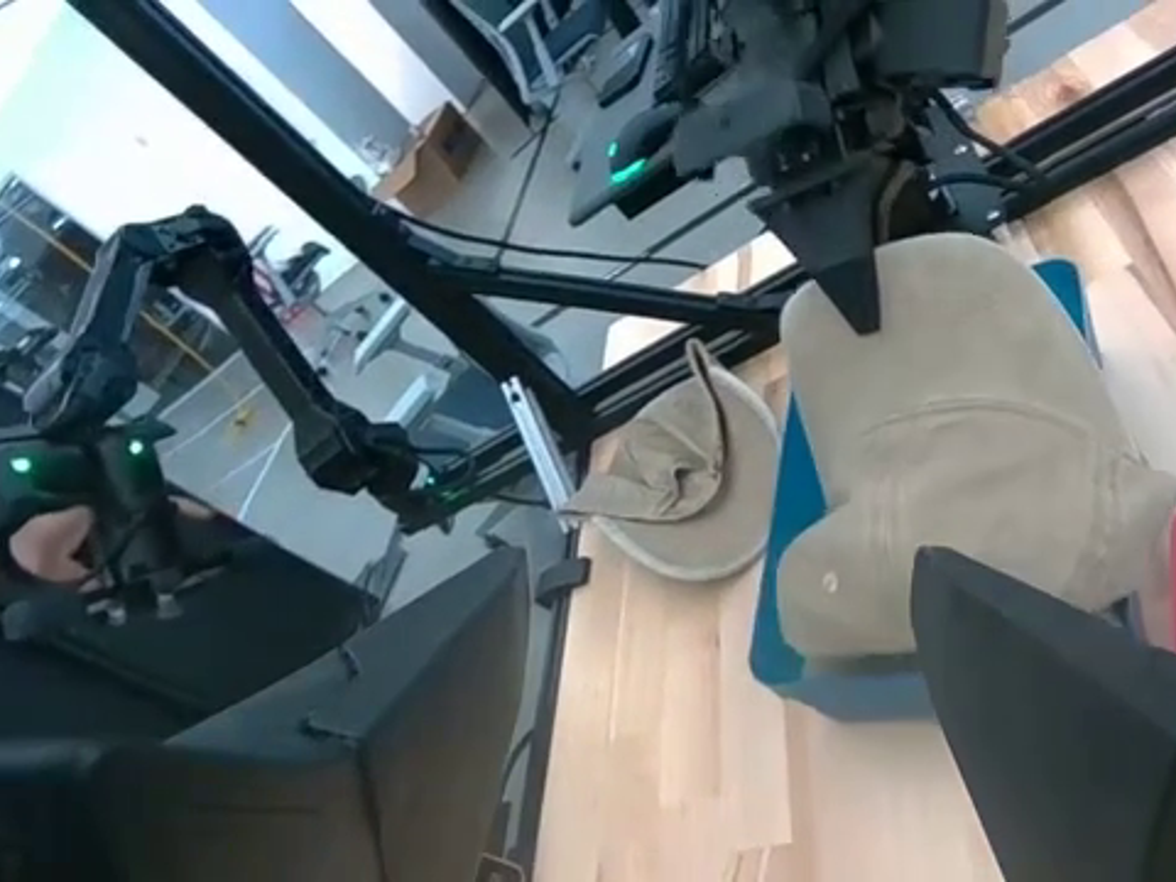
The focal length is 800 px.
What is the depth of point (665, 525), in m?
0.622
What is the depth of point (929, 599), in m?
0.101
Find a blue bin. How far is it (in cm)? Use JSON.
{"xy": [851, 697], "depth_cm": 40.8}
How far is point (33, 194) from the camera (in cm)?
458.8
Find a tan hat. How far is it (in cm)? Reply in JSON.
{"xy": [677, 501], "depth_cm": 63.6}
